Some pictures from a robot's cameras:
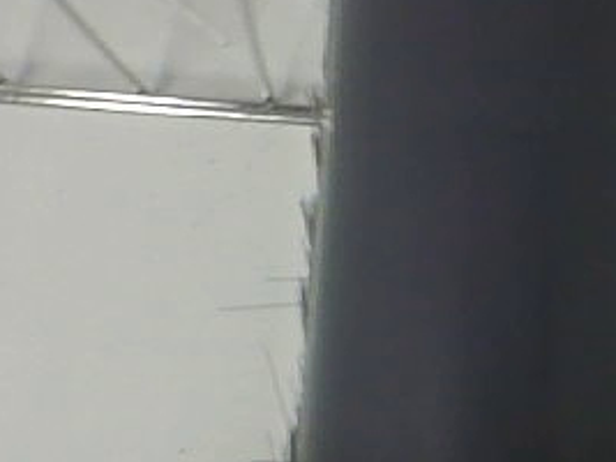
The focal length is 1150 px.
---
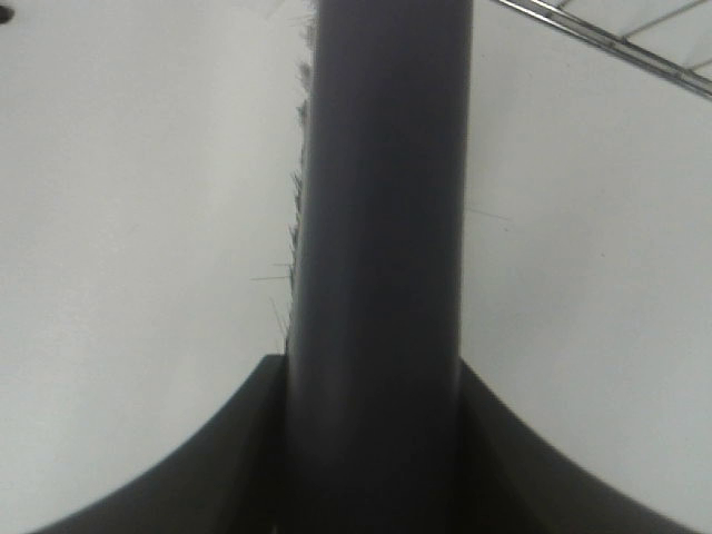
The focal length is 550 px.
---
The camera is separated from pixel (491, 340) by 26.6 cm.
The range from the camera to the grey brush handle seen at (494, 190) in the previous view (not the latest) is 10.0 cm.
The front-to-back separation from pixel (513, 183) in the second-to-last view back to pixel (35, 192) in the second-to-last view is 23.3 cm.
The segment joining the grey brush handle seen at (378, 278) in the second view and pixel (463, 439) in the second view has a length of 3.1 cm.
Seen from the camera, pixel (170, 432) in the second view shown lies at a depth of 23.7 cm.
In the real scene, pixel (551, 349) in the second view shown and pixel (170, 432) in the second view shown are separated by 17.9 cm, point to point.
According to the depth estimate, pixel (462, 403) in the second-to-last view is 9.7 cm from the camera.
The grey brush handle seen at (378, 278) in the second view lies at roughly 10.2 cm from the camera.
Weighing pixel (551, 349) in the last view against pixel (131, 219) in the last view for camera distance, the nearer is pixel (131, 219) in the last view.
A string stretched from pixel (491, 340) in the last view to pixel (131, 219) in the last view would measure 17.0 cm.
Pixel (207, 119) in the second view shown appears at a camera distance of 23.1 cm.
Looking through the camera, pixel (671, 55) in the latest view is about 27.4 cm away.
